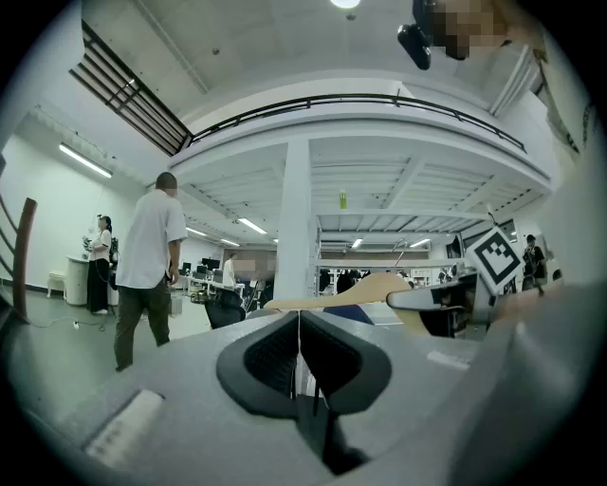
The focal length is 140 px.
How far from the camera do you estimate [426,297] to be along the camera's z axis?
0.139 metres

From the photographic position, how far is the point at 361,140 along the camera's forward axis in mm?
1256

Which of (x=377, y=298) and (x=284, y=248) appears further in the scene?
(x=284, y=248)

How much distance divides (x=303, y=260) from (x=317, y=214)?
41.9cm

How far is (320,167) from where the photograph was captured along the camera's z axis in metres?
2.047

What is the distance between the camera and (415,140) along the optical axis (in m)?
1.083

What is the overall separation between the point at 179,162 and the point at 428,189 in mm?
4624

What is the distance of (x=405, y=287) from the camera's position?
0.625 feet

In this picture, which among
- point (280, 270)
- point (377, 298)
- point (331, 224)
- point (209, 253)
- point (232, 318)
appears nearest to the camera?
point (377, 298)

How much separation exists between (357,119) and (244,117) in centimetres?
207.6

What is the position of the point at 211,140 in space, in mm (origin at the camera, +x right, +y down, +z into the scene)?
(-1275, -1438, 1584)

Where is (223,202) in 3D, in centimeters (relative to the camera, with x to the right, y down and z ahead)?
(-193.4, -96.2, 325.8)

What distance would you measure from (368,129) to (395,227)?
1.109m

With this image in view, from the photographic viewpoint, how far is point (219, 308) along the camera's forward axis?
120.4cm

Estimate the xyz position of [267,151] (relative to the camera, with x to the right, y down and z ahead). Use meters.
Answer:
(-0.382, -1.041, 1.479)

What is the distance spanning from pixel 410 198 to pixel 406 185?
37.51 inches

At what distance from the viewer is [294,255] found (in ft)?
3.410

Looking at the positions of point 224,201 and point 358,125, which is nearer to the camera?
point 358,125

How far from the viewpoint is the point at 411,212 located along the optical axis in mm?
1026

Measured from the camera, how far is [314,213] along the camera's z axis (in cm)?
119.0

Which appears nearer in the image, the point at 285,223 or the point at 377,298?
the point at 377,298

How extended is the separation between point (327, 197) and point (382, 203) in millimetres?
1269

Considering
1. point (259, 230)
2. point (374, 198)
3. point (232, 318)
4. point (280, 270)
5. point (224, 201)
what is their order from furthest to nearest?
point (259, 230), point (224, 201), point (374, 198), point (232, 318), point (280, 270)
